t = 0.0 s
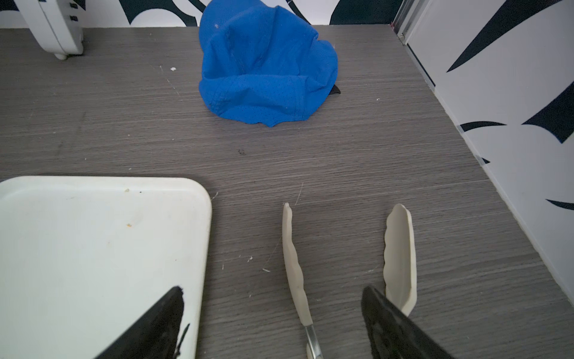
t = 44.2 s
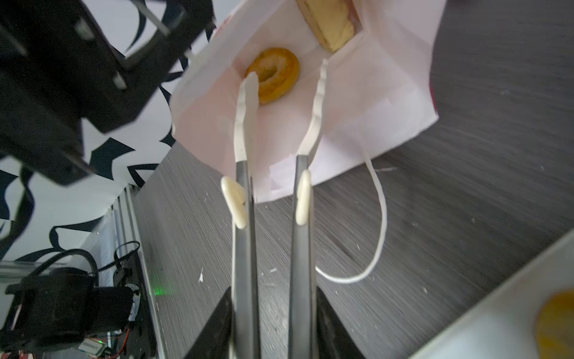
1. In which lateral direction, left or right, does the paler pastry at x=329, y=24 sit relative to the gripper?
right
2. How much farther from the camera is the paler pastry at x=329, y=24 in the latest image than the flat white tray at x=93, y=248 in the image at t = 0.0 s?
9.1 centimetres
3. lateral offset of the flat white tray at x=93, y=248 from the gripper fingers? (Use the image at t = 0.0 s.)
left by 16.4 centimetres
